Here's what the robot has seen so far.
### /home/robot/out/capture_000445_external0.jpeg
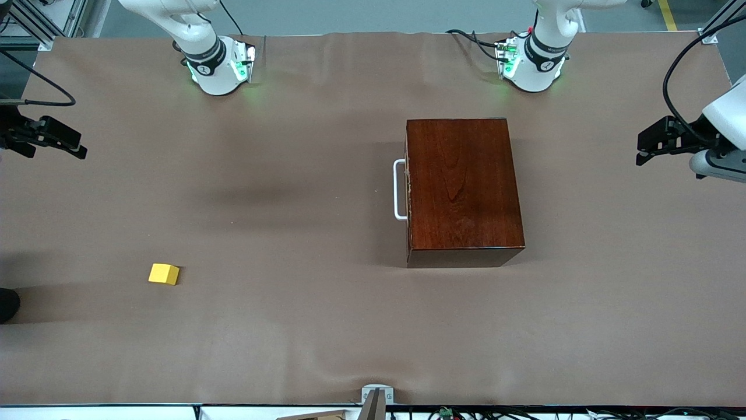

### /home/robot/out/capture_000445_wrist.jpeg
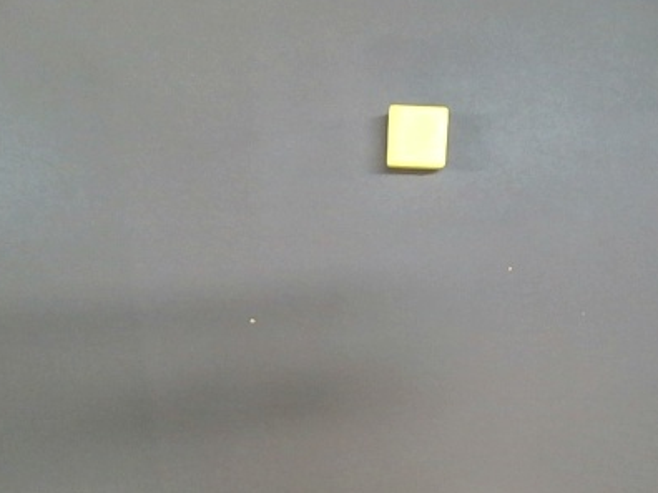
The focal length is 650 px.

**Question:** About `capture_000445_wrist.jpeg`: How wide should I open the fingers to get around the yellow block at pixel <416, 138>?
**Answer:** about 0.051 m

